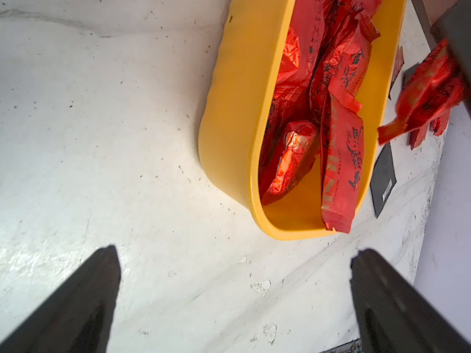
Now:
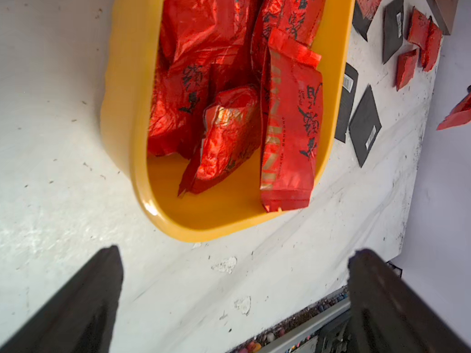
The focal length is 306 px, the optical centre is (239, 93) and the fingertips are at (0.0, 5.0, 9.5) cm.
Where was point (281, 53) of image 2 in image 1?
[336, 97]
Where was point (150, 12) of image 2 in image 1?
[279, 39]
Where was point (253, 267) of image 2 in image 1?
[282, 295]
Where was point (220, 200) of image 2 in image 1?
[285, 213]
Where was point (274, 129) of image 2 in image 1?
[333, 158]
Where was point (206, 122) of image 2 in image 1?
[284, 143]
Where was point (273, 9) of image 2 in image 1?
[333, 62]
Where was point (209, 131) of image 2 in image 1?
[285, 151]
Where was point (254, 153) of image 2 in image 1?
[306, 179]
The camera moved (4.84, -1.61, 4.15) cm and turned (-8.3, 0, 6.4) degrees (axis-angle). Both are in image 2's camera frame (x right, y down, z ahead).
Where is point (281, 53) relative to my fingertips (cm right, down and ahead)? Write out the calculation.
Same point in image 1: (336, 97)
Lens distortion: small
Corrected for the turn = (336, 97) rotated by (8.3, 0, -6.4) degrees = (334, 42)
Shift in x = 334 - 281 = 53 px
Pixels from centre = 334 - 239 = 95 px
Depth = (focal length * move right - pixels from centre * move ahead) / shift = (306 * 4.84 - 95 * 4.15) / 53 = (1481.04 - 394.25) / 53 = 1086.79 / 53 = 20.5 cm
Right of the camera ~ 2.8 cm
Down from the camera ~ -2.5 cm
From the fingertips = (right, down, depth) - fingertips = (2.8, -2.5, 20.5) - (0.0, 5.0, 9.5) = (2.8, -7.5, 11.0) cm
Between the fingers? no
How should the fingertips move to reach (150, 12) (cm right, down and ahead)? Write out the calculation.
Same point in image 1: (279, 39)
Lens distortion: small
Corrected for the turn = (279, 39) rotated by (8.3, 0, -6.4) degrees = (271, -13)
Shift in x = 271 - 150 = 121 px
Pixels from centre = 271 - 239 = 32 px
Depth = (focal length * move right - pixels from centre * move ahead) / shift = (306 * 4.84 - 32 * 4.15) / 121 = (1481.04 - 132.8) / 121 = 1348.24 / 121 = 11.1 cm
Right of the camera ~ -3.3 cm
Down from the camera ~ -2.8 cm
From the fingertips = (right, down, depth) - fingertips = (-3.3, -2.8, 11.1) - (0.0, 5.0, 9.5) = (-3.3, -7.8, 1.6) cm
Between the fingers? no
